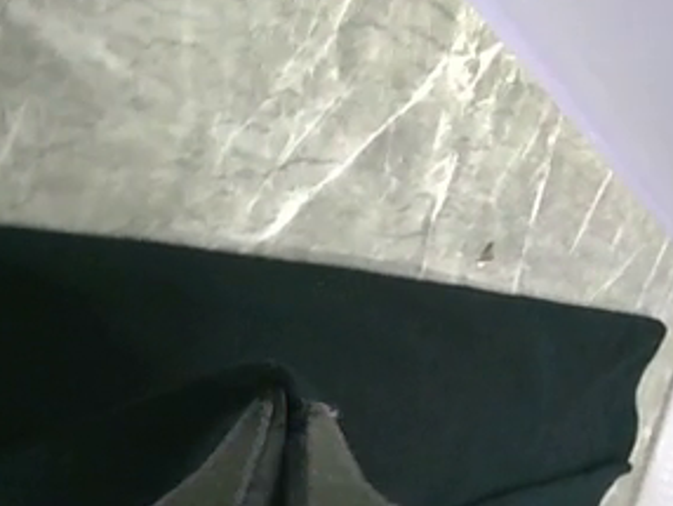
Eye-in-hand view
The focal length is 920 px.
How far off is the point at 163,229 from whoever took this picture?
about 291 mm

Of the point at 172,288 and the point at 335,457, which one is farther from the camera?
the point at 172,288

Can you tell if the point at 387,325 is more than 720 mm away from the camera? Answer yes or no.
no

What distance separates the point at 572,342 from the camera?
about 571 mm

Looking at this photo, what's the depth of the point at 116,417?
about 274 mm

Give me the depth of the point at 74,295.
about 260 mm

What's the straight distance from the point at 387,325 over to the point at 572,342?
about 217 mm

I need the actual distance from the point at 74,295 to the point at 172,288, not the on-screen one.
about 39 mm

